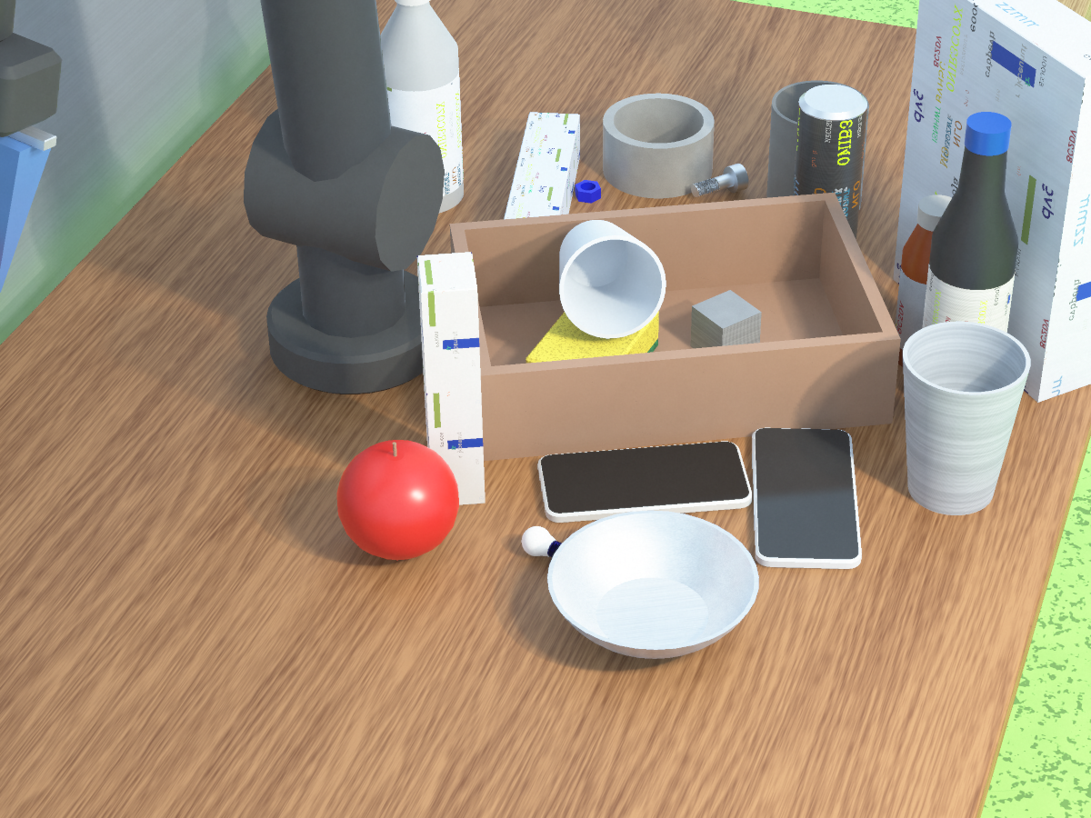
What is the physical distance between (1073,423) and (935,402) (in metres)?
0.19

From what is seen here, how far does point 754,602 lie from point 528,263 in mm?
416

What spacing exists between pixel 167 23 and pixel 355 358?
487 millimetres

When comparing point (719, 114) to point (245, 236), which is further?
point (719, 114)

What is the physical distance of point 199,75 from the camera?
208.1 centimetres

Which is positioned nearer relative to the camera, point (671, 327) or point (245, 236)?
point (671, 327)

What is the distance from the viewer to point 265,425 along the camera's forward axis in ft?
5.46

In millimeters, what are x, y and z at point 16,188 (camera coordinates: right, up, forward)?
(-277, 116, 1197)

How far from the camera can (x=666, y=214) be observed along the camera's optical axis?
175.0 centimetres

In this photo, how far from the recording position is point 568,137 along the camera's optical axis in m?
1.91

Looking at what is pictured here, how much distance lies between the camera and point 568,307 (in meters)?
1.66

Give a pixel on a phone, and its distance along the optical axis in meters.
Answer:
(644, 481), 1.593 meters

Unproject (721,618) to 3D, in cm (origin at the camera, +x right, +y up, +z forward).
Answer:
(11.4, -13.5, 147.5)

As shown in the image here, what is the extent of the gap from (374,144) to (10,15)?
0.45 metres

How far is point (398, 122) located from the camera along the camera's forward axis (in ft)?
6.05

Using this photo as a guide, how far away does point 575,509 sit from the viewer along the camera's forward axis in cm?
157.0

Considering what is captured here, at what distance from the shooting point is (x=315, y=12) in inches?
59.64

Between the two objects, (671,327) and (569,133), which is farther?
(569,133)
